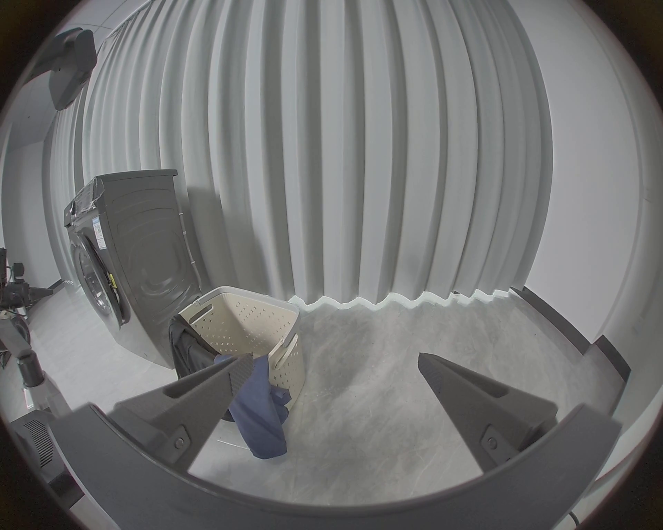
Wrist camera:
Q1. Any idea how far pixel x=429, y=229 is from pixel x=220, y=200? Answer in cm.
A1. 110.3

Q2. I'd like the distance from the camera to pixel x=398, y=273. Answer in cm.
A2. 104.9

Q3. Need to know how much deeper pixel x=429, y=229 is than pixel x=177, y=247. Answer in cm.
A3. 18.1

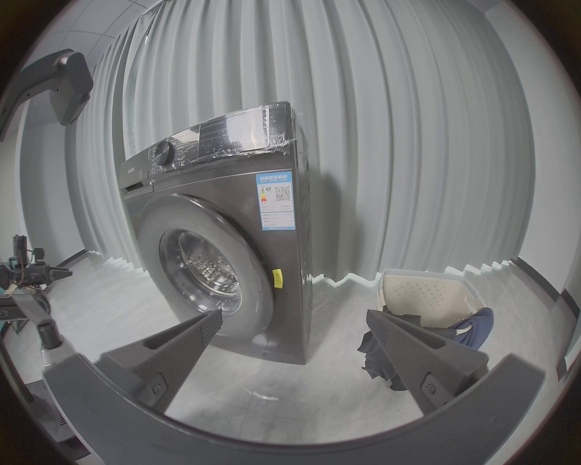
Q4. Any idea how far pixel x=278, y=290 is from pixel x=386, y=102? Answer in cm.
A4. 95.6

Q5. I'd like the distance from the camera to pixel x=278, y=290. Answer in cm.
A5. 37.5

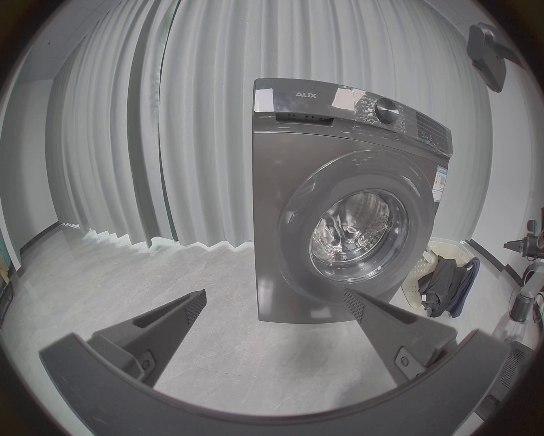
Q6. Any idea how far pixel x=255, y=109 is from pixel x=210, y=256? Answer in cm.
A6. 98.6

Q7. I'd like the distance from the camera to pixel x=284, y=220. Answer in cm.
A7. 33.7

